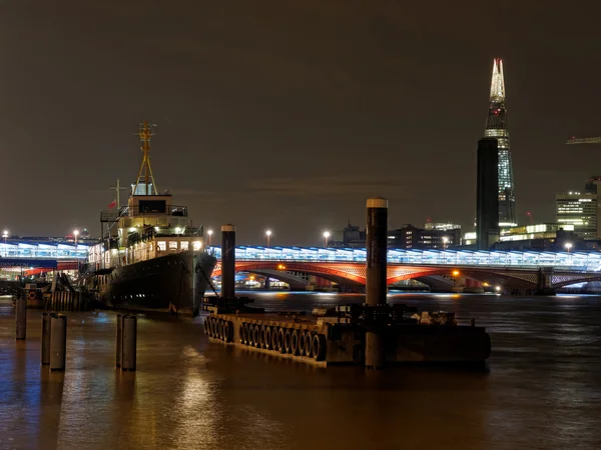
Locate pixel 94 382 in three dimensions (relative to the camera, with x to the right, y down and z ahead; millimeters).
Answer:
(-6296, 4825, 31359)

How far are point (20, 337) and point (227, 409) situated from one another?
81.1ft

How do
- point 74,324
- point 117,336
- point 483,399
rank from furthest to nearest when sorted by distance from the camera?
1. point 74,324
2. point 117,336
3. point 483,399

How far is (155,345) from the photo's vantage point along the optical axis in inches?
1834

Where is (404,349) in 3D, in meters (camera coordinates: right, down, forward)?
(3.62, 4.36, 35.81)

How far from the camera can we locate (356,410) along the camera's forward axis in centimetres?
2623

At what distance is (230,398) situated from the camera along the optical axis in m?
28.2

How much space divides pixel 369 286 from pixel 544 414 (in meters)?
11.7

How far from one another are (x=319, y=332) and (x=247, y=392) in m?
6.68

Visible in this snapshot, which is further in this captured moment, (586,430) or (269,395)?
(269,395)

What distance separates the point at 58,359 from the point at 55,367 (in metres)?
0.29

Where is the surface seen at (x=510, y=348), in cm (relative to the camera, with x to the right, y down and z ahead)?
(1007, 594, 4922)

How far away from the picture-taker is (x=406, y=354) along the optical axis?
3594 centimetres

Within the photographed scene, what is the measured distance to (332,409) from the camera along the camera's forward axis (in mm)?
26281

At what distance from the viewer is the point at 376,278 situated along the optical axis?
36969mm

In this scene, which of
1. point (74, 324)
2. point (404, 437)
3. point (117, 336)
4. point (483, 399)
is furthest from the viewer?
point (74, 324)

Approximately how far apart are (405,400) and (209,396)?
543 centimetres

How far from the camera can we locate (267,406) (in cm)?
2678

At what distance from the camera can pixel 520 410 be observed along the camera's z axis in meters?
27.0

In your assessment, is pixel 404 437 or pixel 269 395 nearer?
pixel 404 437

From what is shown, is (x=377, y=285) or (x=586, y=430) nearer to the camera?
(x=586, y=430)

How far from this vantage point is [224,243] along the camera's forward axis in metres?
72.6

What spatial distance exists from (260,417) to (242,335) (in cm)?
1989
